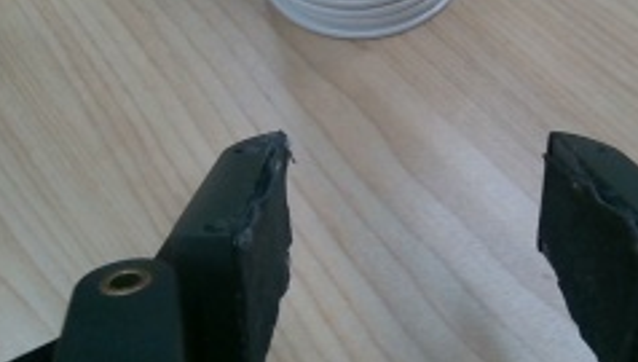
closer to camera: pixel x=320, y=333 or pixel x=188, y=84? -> Pixel x=320, y=333
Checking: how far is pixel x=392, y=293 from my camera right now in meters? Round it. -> 0.15 m
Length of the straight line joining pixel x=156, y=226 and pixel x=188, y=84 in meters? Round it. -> 0.05 m
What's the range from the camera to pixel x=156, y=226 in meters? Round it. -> 0.17 m
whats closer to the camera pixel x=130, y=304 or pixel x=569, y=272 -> Pixel x=130, y=304
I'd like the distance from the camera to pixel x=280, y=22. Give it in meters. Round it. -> 0.19 m
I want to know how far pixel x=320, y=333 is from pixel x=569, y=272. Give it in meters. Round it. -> 0.08 m
